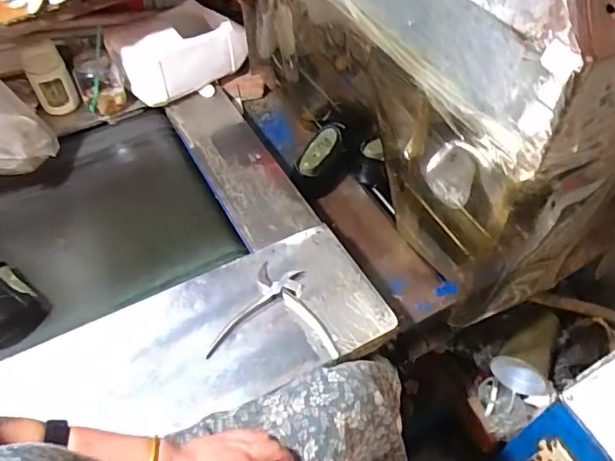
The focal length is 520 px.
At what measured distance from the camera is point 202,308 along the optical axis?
76.8cm

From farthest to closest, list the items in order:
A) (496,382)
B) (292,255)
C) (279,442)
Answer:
(496,382) > (292,255) > (279,442)

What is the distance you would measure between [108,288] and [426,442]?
0.825m

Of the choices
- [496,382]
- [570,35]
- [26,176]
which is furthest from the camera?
[496,382]

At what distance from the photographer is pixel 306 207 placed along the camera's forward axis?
3.081ft

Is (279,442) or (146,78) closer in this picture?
(279,442)

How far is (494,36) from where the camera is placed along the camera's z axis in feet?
1.740

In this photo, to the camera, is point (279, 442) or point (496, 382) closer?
point (279, 442)

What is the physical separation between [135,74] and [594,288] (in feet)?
3.933

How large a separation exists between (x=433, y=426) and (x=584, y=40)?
38.87 inches

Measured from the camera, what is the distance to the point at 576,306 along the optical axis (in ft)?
3.593

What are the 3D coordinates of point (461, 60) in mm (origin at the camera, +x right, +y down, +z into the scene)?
(177, -196, 602)

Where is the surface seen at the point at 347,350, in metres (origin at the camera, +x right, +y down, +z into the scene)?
(0.057, 0.171, 0.743)

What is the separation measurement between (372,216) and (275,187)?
19.5 cm

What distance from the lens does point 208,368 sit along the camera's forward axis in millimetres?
731

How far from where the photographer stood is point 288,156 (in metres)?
1.058

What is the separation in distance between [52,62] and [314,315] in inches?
28.15

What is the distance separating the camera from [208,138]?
106.7cm

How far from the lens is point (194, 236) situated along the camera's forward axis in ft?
3.064

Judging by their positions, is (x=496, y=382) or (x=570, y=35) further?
(x=496, y=382)

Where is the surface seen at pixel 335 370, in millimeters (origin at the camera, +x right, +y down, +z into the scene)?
(36, 183, 681)

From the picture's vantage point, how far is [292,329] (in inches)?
29.72

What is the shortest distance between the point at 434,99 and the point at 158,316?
48.5 centimetres
